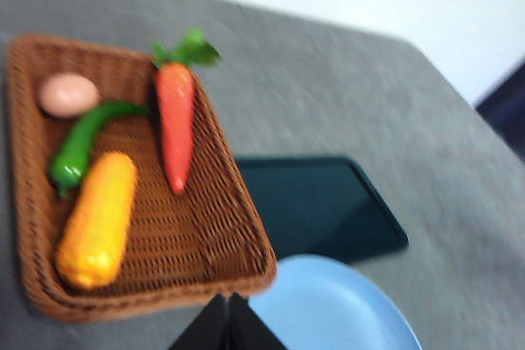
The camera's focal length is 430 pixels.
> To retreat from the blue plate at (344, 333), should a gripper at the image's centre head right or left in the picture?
left
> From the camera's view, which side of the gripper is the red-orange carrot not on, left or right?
right
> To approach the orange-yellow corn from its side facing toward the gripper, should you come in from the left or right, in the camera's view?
right
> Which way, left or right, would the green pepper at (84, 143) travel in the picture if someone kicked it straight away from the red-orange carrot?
left
